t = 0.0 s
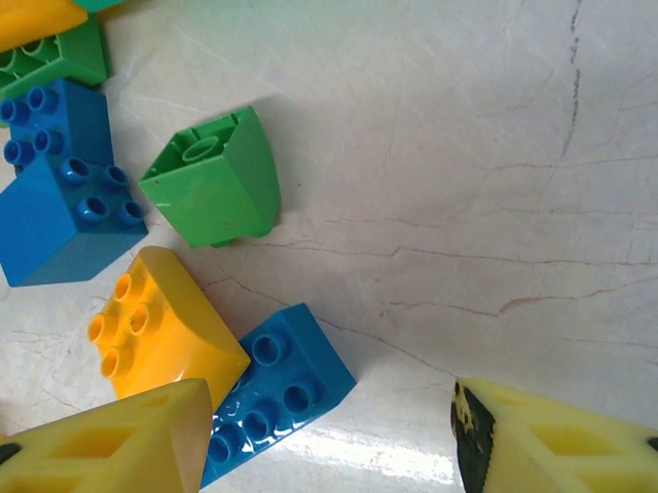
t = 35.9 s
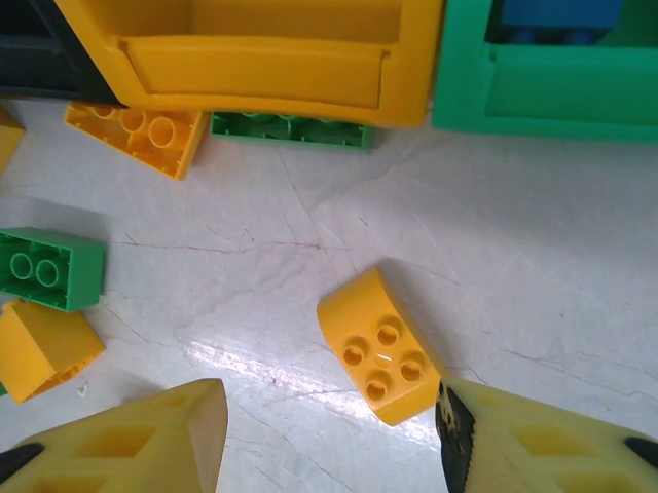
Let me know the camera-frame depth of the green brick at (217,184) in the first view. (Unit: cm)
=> 12
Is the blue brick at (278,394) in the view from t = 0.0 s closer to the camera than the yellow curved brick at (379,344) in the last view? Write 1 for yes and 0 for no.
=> 1
